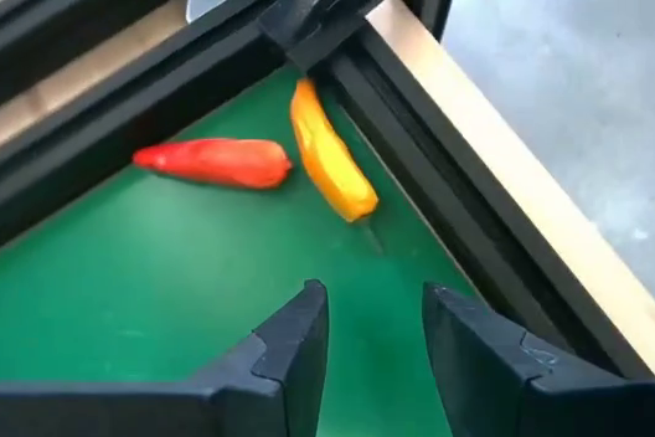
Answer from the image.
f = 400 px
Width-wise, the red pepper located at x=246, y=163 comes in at 1.5 centimetres.
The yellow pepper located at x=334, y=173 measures 1.4 centimetres across.
